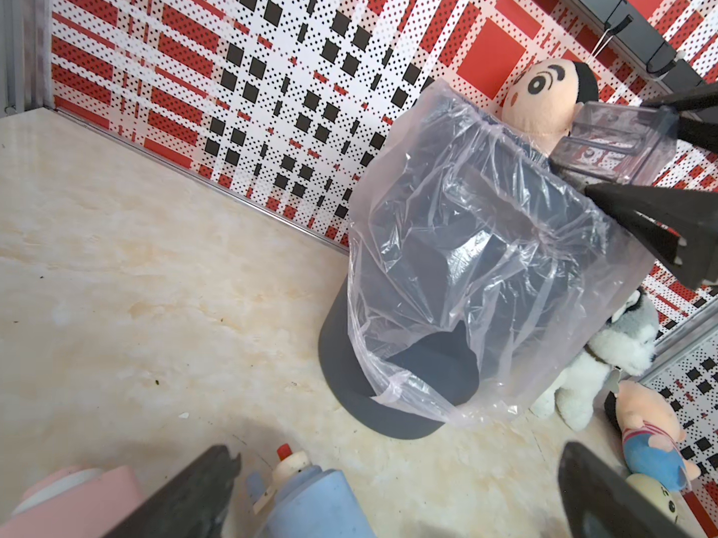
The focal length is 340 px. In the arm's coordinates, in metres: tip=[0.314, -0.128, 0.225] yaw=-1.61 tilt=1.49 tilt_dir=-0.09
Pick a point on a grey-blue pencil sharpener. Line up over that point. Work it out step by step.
Grey-blue pencil sharpener: at (313, 519)
Going straight down, the gripper lands: below the picture
Gap right in the picture ≈ 0.025 m
Gap up in the picture ≈ 0.042 m
Picture right, in the arm's axes = (cos(yaw), sin(yaw)) = (cos(-1.61), sin(-1.61)) = (-0.039, -0.999)
Picture up, in the arm's axes = (-sin(yaw), cos(yaw)) = (0.999, -0.039)
Move = gap right * picture right + gap up * picture up = 0.025 * (-0.039, -0.999) + 0.042 * (0.999, -0.039) = (0.041, -0.027) m
Target = tip + move = (0.314, -0.128) + (0.041, -0.027) = (0.355, -0.155) m
Distance to move = sqrt(0.041^2 + (-0.027)^2) = 0.049 m
Lined up before moving (within 0.02 m)? 0.049 >= 0.02, so no
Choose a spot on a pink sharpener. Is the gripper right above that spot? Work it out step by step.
Pink sharpener: at (64, 514)
Going straight down, the gripper lands: below the picture
Gap right in the picture ≈ -0.089 m
Gap up in the picture ≈ 0.022 m
Picture right, in the arm's axes = (cos(yaw), sin(yaw)) = (cos(-1.61), sin(-1.61)) = (-0.039, -0.999)
Picture up, in the arm's axes = (-sin(yaw), cos(yaw)) = (0.999, -0.039)
Move = gap right * picture right + gap up * picture up = -0.089 * (-0.039, -0.999) + 0.022 * (0.999, -0.039) = (0.025, 0.088) m
Target = tip + move = (0.314, -0.128) + (0.025, 0.088) = (0.339, -0.040) m
Distance to move = sqrt(0.025^2 + 0.088^2) = 0.091 m
Lined up (within 0.02 m)? 0.091 >= 0.02, so no
